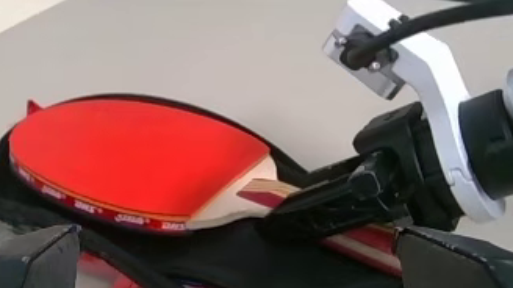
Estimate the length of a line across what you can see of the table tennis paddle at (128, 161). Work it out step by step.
True size ≈ 16.8 cm
Edge pixels: (9, 136), (286, 195)
Size in the image = √((286 - 9)² + (195 - 136)²) = 283 px
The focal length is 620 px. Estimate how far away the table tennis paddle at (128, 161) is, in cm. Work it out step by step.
Depth = focal length · true size / size in the image = 620 · 16.8 / 283 = 36.8 cm
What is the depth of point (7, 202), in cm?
34.4
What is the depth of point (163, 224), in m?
0.325
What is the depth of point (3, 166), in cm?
37.5
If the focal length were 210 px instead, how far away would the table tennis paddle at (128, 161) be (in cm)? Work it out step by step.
Depth = focal length · true size / size in the image = 210 · 16.8 / 283 = 12.5 cm
